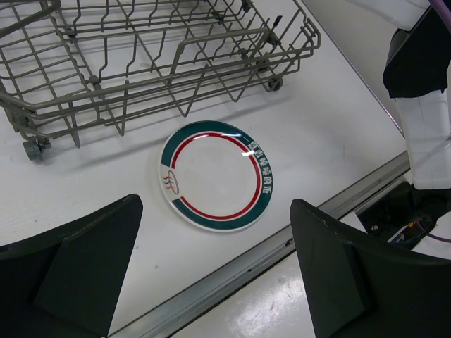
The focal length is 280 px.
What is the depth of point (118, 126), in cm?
42.9
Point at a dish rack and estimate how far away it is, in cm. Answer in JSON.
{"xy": [85, 65], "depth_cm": 45.6}
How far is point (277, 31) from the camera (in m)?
0.714
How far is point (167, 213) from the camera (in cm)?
42.3
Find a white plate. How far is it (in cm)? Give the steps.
Position in the image: (216, 175)
Endpoints: (160, 176), (272, 176)
Size in pixels = 272 - 160 = 112 px
Actual size: about 19.6 cm
Depth = focal length * actual size / size in pixels = 280 * 19.6 / 112 = 49.0 cm
